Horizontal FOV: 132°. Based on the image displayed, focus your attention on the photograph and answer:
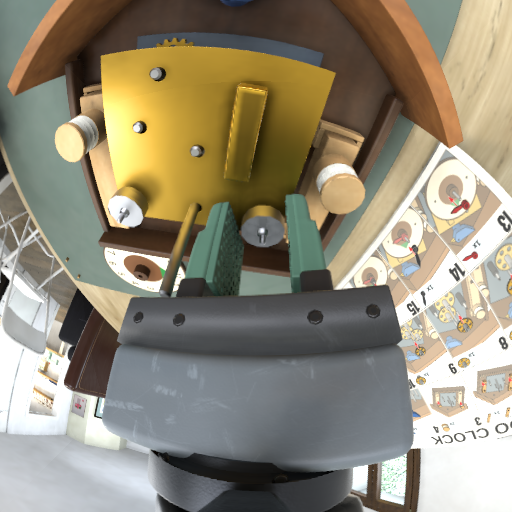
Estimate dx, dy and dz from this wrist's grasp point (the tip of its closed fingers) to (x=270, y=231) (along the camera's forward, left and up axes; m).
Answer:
(-0.005, -0.004, -0.005)

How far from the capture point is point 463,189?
0.399 ft

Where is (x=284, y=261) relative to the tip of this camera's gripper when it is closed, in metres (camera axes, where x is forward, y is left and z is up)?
(0.080, -0.023, -0.024)

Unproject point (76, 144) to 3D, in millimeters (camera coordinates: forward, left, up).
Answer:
(86, 102, 63)

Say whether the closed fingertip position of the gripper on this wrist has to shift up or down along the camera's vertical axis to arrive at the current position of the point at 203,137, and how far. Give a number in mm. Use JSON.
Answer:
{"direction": "up", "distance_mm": 38}

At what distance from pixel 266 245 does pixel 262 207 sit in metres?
0.024

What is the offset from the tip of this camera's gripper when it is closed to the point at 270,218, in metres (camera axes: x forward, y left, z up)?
(-0.013, -0.004, 0.001)

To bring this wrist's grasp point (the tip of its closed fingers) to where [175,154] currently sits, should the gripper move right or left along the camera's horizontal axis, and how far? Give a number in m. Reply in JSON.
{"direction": "left", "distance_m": 0.046}

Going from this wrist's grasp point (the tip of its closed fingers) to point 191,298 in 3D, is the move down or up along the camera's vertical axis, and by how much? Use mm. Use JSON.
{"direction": "down", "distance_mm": 34}

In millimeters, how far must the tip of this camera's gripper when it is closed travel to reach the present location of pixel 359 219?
120

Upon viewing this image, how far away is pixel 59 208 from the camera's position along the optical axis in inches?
7.71

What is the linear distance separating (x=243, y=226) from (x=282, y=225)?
0.071 ft

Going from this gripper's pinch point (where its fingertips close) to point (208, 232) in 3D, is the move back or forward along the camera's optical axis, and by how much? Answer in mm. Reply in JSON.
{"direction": "back", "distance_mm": 27}

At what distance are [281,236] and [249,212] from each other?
2.3 centimetres

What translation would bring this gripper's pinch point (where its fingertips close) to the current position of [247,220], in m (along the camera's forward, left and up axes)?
(-0.011, 0.008, 0.000)

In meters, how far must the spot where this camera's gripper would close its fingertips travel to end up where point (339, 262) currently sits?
0.172

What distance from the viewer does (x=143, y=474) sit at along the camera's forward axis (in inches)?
78.60

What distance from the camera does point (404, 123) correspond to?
12.0cm

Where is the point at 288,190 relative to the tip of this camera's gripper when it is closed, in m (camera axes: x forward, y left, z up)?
(-0.012, -0.014, 0.017)

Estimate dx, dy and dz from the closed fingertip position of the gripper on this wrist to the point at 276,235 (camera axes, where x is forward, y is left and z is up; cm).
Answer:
(-0.3, -0.8, -0.7)
